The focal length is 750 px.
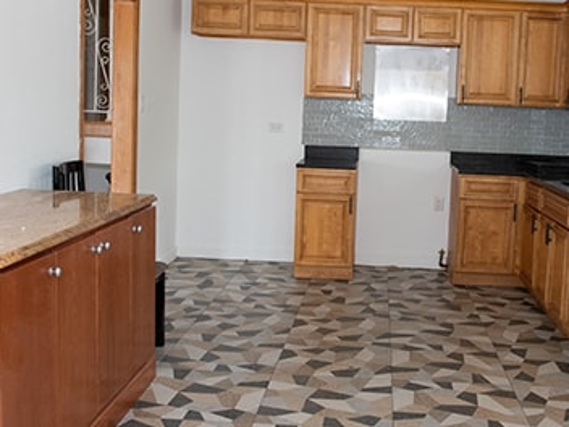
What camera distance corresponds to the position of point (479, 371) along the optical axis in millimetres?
3910

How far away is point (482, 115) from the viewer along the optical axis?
20.2 feet

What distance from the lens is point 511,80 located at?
5.79 meters

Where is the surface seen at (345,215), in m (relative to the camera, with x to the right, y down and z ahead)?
(0.47, 0.02, 5.81)

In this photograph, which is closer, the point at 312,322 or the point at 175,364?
the point at 175,364

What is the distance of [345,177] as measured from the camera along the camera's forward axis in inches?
226

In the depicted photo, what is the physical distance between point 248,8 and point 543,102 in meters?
2.47

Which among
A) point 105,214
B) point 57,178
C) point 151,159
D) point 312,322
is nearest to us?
point 105,214

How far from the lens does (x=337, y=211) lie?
5.81 meters

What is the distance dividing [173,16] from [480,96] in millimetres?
2524

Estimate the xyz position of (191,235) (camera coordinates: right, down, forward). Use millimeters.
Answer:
(-792, 185, 6588)

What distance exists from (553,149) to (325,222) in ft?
6.76

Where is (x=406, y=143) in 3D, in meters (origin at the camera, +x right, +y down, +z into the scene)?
(1.04, -0.60, 6.28)

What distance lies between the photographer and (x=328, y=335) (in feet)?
14.7

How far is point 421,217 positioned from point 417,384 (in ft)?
9.11

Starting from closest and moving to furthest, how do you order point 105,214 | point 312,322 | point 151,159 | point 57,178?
point 105,214 → point 57,178 → point 312,322 → point 151,159

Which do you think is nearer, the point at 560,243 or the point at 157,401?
the point at 157,401

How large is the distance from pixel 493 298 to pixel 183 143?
9.42ft

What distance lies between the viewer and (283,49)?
6.25 m

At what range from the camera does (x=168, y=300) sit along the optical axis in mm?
5212

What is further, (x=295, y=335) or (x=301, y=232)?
(x=301, y=232)

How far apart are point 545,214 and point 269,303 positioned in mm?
1964

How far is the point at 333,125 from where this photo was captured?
20.7 ft
